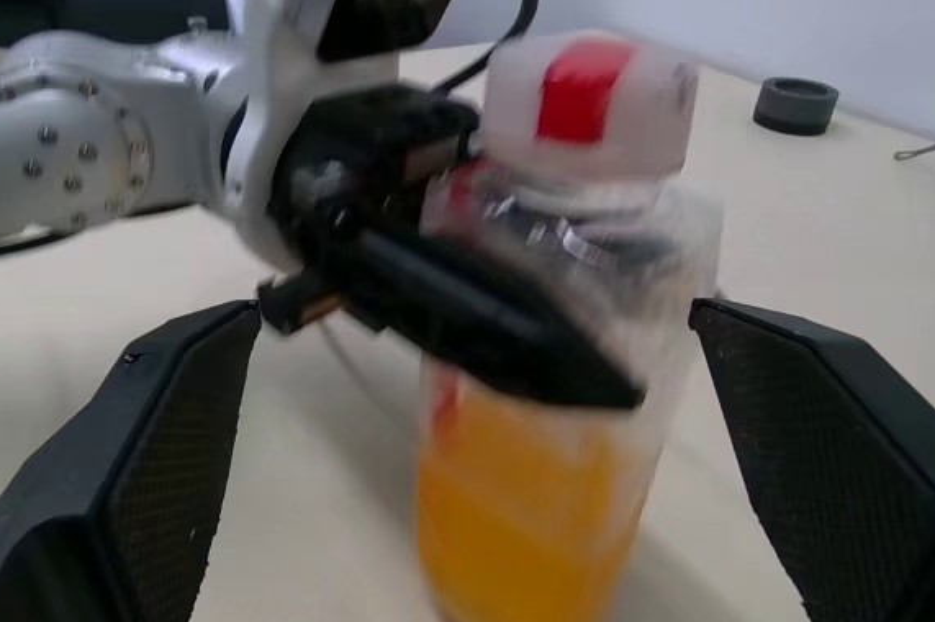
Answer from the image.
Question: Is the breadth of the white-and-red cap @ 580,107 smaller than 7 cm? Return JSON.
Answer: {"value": true}

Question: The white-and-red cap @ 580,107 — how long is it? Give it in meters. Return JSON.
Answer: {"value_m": 0.040}

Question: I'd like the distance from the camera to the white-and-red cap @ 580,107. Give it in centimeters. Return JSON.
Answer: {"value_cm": 11.6}

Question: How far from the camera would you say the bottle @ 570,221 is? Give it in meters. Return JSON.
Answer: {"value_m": 0.126}

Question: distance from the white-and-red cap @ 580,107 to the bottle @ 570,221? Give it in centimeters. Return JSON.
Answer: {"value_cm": 2.2}

